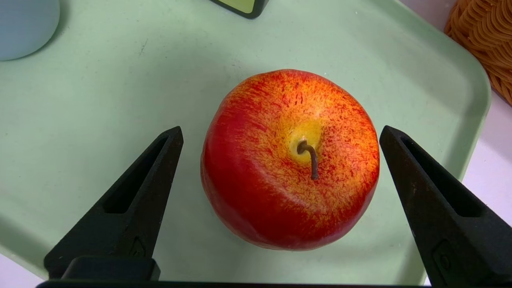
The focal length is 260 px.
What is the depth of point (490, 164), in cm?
19.5
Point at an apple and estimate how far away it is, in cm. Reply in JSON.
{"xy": [288, 159], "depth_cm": 9.2}
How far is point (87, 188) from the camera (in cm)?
13.8
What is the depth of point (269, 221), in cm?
8.8
